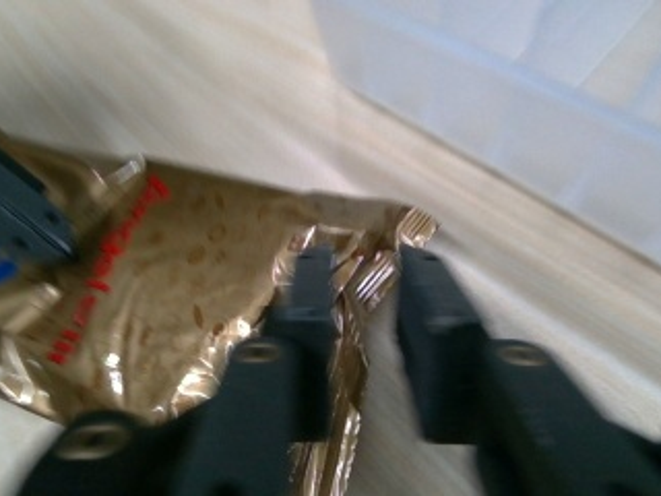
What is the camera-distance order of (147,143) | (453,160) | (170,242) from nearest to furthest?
1. (170,242)
2. (453,160)
3. (147,143)

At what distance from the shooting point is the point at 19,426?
0.141 meters

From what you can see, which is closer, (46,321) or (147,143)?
(46,321)

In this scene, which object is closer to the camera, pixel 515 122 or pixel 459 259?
pixel 515 122

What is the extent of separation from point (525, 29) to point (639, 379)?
0.136 metres

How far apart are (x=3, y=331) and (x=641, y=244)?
0.190 m

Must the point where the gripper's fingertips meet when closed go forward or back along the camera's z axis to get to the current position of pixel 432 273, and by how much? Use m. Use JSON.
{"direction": "back", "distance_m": 0.024}

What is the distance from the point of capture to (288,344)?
2.84 inches

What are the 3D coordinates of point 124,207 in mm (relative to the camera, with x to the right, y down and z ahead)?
(-69, -14, 149)

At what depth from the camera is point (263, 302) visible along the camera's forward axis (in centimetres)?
10.1

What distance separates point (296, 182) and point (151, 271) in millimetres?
60

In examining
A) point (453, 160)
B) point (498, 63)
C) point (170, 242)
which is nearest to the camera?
point (498, 63)

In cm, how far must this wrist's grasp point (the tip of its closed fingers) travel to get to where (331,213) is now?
1.8

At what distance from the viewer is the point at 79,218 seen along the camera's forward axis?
0.150 m

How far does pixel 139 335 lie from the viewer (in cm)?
12.7

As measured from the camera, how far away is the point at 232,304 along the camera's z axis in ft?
0.346

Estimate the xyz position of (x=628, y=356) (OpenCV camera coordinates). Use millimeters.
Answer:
(81, 29, 123)

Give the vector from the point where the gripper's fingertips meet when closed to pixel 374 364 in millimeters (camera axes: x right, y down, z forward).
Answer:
(6, 26, 12)

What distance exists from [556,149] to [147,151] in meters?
0.151

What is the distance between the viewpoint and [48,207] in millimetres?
129

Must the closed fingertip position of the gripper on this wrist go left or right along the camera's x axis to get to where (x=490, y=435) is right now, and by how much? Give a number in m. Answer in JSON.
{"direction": "right", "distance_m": 0.017}

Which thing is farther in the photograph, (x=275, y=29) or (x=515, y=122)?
(x=275, y=29)

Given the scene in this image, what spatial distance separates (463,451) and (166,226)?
4.22 inches

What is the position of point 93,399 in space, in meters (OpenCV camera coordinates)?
(-0.062, 0.040, 0.115)

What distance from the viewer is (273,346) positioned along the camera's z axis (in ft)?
0.235

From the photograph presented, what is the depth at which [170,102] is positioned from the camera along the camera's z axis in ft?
0.641

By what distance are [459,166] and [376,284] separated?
0.066m
